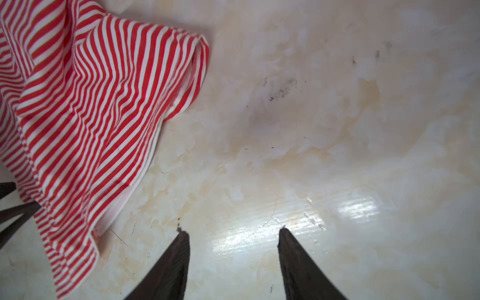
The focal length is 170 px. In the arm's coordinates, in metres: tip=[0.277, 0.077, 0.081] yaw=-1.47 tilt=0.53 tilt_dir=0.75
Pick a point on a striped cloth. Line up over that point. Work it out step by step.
Striped cloth: pixel (99, 75)
Spot straight below the gripper: (256, 195)
Error right in the picture ≈ -0.189 m
Error up in the picture ≈ 0.122 m
Picture right, in the arm's axes = (cos(yaw), sin(yaw)) = (cos(-1.47), sin(-1.47)) = (0.101, -0.995)
Picture up, in the arm's axes = (-sin(yaw), cos(yaw)) = (0.995, 0.101)
Move = error right × picture right + error up × picture up = -0.189 × (0.101, -0.995) + 0.122 × (0.995, 0.101) = (0.102, 0.200) m
New position = tip + move = (0.277, 0.077) + (0.102, 0.200) = (0.379, 0.277) m
Distance to move = √(0.102² + 0.200²) = 0.225 m
Lined up already (within 0.02 m)? 0.225 ≥ 0.02, so no
